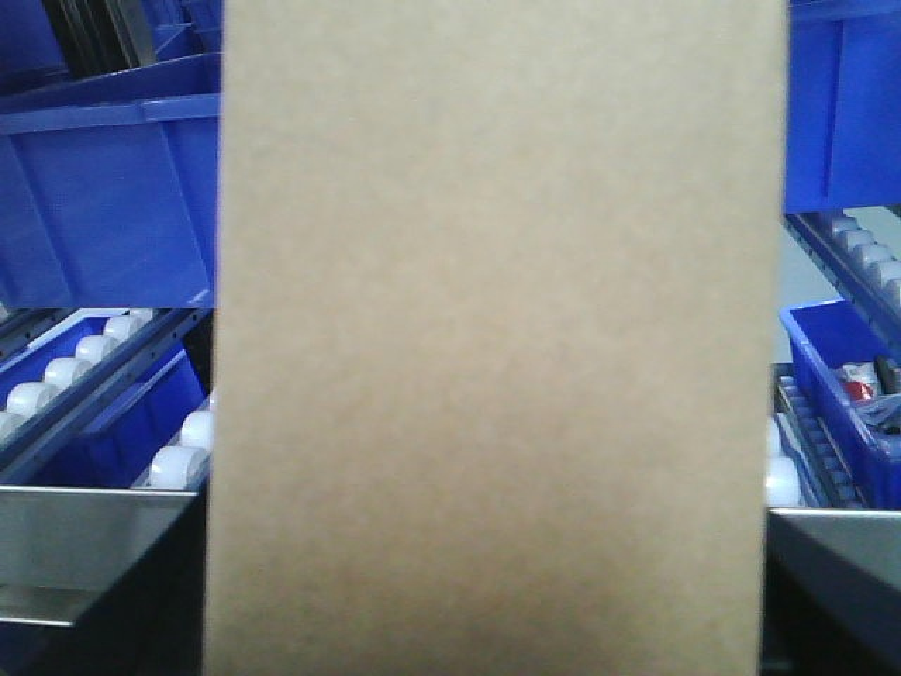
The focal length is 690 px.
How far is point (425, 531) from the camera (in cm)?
7.4
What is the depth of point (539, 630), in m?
0.072
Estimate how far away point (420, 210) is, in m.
0.071
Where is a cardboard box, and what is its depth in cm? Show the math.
Position in the image: (493, 340)
Opposite edges: (215, 330), (770, 345)
Apparent size = sqrt((770 - 215)^2 + (345 - 330)^2) = 555 px
True size: about 5.7 cm
Distance = focal length * true size / apparent size = 690 * 5.7 / 555 = 7.1 cm
